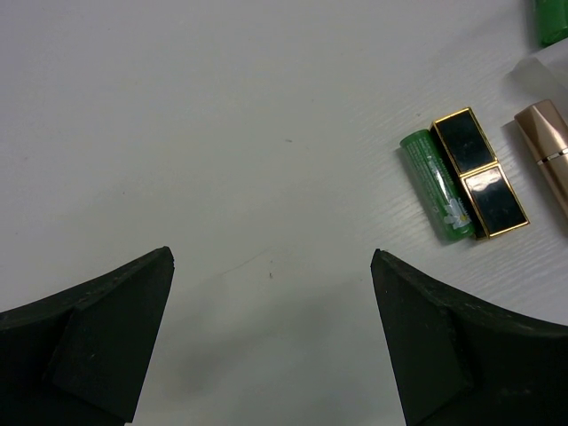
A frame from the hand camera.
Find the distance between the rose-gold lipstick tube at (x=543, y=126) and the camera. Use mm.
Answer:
Looks like 192 mm.
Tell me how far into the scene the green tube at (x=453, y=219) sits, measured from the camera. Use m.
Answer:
I'd estimate 0.198 m.
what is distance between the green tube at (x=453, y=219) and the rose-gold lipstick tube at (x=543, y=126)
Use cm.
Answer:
Estimated: 7.1 cm.
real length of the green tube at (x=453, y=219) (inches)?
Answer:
Roughly 2.7 in at its longest.
